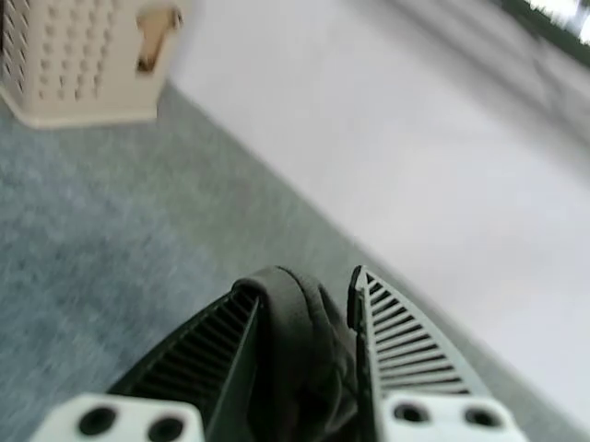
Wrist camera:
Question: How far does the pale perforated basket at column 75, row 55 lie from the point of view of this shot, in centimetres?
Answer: Maybe 35.3 centimetres.

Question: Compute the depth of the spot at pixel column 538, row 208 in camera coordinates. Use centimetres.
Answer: It's about 40.6 centimetres away.

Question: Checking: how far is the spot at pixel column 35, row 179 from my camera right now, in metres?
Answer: I'd estimate 0.346 metres.

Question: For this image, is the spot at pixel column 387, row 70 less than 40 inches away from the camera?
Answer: Yep

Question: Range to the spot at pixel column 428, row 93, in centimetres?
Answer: 41.4 centimetres from the camera.

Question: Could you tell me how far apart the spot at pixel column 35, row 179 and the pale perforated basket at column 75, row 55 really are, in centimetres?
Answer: Straight line: 10.9 centimetres.

